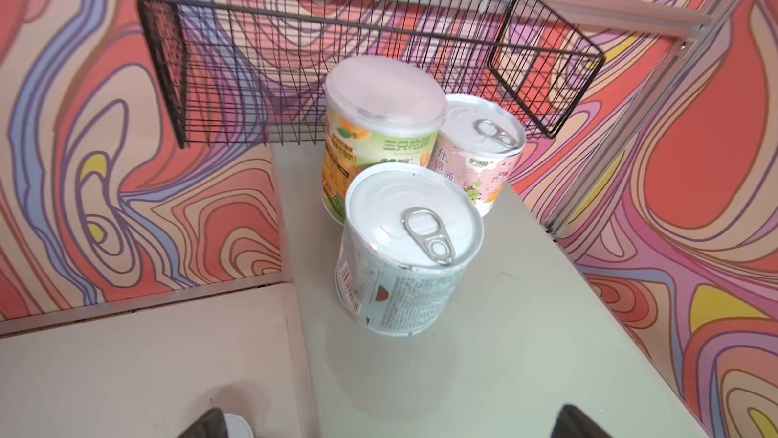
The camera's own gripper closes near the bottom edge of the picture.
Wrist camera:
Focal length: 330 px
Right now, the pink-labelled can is 0.197 m from the gripper tips.
